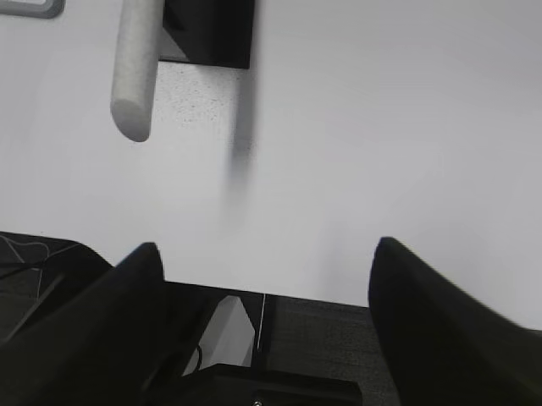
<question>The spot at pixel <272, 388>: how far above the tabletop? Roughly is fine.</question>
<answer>2 centimeters</answer>
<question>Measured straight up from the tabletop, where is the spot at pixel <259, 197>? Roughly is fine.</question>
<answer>0 centimeters</answer>
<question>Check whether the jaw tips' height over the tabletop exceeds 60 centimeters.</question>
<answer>No</answer>
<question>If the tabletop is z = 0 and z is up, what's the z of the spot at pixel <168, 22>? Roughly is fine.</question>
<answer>9 centimeters</answer>
